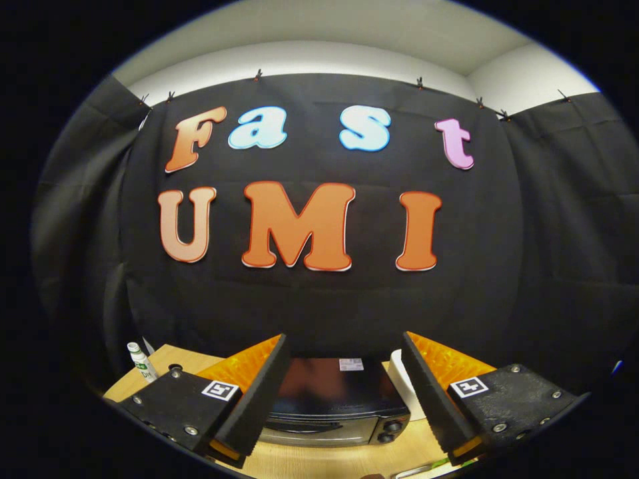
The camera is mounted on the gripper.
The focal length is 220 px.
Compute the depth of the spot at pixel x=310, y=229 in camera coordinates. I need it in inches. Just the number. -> 26.1
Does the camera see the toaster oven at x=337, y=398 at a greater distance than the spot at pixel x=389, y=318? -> no
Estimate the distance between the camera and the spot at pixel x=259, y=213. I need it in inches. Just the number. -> 26.4
